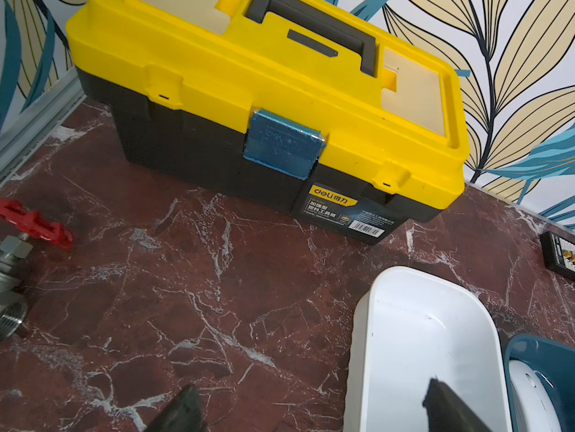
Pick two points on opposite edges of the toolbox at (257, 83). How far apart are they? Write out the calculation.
Real size ≈ 33.7 cm
Edge pixels: (70, 19), (468, 155)
Apparent size = √((468 - 70)² + (155 - 19)²) = 421 px
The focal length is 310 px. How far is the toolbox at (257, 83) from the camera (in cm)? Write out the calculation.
Depth = focal length × real size / apparent size = 310 × 33.7 / 421 = 24.8 cm
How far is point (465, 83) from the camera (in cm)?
46.3
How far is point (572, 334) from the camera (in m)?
0.487
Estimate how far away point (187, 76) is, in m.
0.241
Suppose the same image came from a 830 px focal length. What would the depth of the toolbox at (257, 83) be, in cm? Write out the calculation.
Depth = focal length × real size / apparent size = 830 × 33.7 / 421 = 66.4 cm
